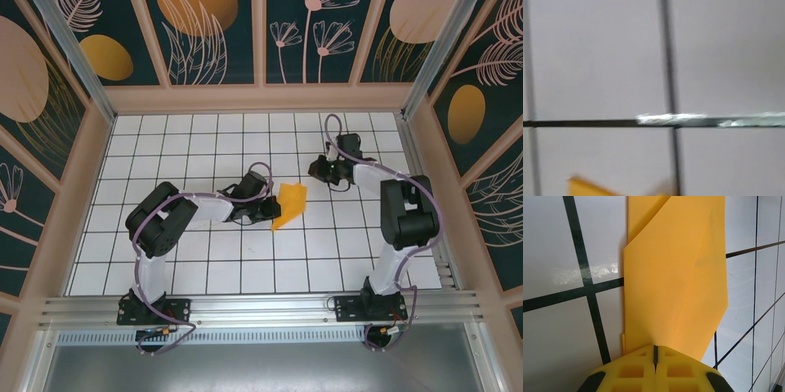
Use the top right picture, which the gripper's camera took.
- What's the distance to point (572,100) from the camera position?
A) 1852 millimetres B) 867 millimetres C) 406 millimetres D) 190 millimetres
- D
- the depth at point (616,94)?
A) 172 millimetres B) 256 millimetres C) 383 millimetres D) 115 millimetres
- A
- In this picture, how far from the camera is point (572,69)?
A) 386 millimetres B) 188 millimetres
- B
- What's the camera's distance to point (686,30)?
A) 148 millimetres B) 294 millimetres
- A
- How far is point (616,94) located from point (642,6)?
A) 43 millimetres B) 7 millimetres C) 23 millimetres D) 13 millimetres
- A
